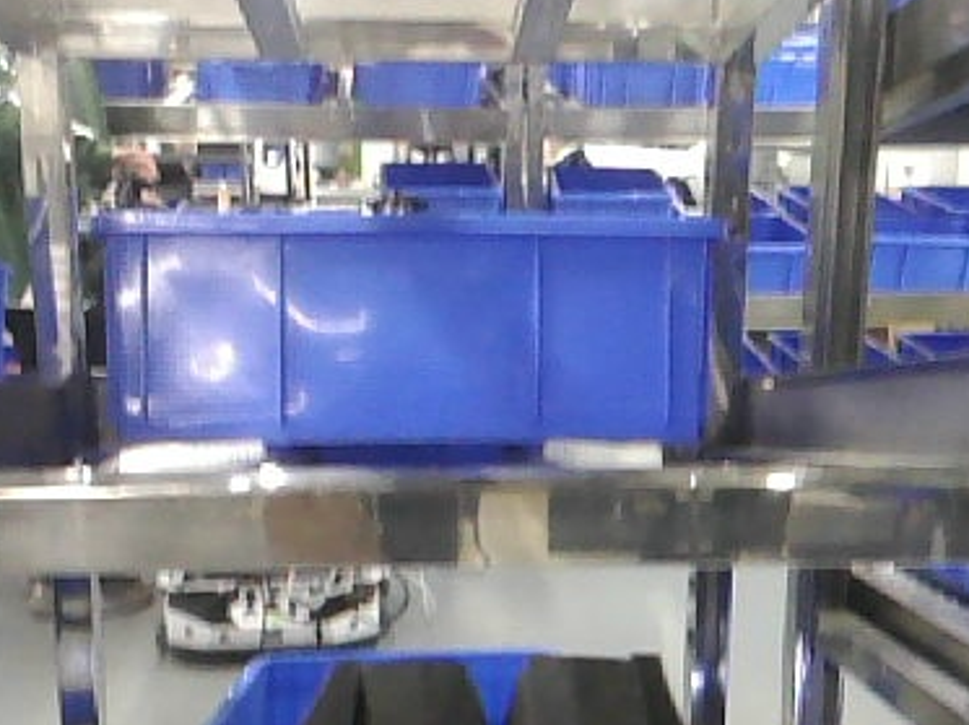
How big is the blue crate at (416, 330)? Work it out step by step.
Physical size ~ 42.4 cm
Opposite edges: (107, 328), (704, 332)
Size in pixels = sqrt((704 - 107)**2 + (332 - 328)**2) = 597 px
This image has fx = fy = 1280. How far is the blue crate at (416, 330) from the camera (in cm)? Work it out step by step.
Distance from the camera = focal length * physical size / size in pixels = 1280 * 42.4 / 597 = 90.9 cm
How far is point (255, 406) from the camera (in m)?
0.912
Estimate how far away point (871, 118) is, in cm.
113.3
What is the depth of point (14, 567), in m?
0.534
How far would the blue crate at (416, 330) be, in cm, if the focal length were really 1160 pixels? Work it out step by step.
Distance from the camera = focal length * physical size / size in pixels = 1160 * 42.4 / 597 = 82.4 cm
